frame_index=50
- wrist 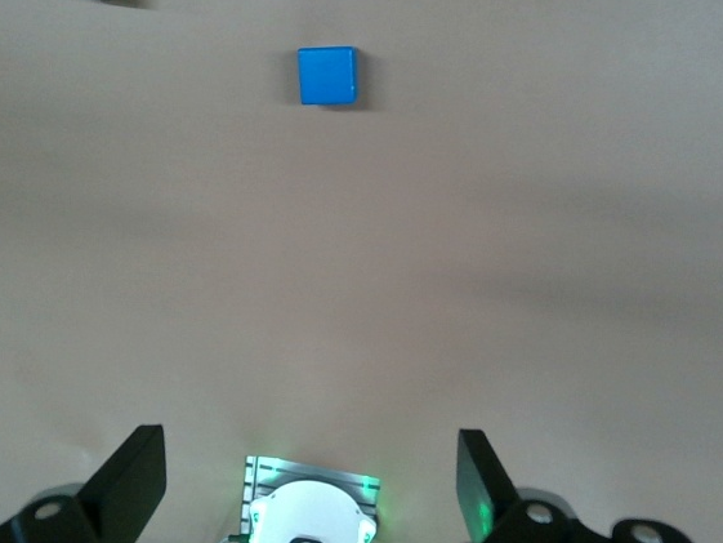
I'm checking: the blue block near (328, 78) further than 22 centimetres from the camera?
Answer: yes
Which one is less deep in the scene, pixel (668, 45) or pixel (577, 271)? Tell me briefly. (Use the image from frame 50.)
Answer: Pixel (668, 45), by the look of it.
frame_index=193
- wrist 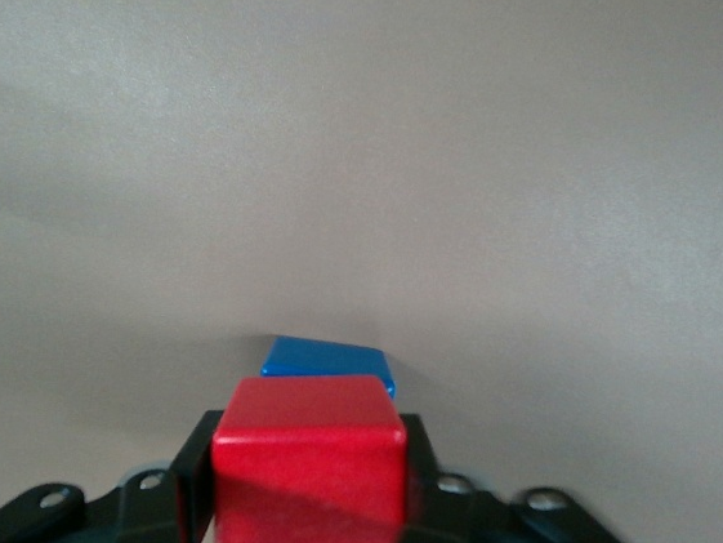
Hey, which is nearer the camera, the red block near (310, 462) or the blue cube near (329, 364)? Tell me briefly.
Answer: The red block is in front.
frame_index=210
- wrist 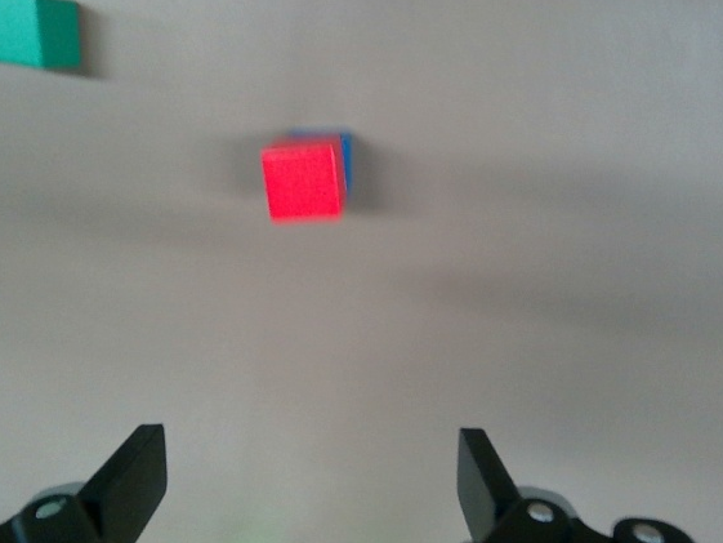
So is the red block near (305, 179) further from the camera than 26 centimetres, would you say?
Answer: yes
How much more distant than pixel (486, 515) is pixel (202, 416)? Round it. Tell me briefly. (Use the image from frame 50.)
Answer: About 57 centimetres.
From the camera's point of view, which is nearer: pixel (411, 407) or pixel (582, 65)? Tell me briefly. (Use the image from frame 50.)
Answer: Pixel (582, 65), by the look of it.
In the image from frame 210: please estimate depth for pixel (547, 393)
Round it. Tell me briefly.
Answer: 50 centimetres.
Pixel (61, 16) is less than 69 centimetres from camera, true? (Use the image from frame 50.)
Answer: yes
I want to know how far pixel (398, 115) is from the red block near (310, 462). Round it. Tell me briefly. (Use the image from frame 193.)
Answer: The distance is about 15 centimetres.
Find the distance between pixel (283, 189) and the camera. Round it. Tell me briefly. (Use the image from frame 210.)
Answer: Around 34 centimetres.
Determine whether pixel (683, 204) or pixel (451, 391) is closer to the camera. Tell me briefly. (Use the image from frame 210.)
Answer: Pixel (683, 204).
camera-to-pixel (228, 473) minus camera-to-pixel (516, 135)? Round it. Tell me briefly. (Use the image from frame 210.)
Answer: By about 17 centimetres.
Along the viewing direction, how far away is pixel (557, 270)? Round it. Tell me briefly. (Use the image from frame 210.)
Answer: Looks like 45 centimetres.
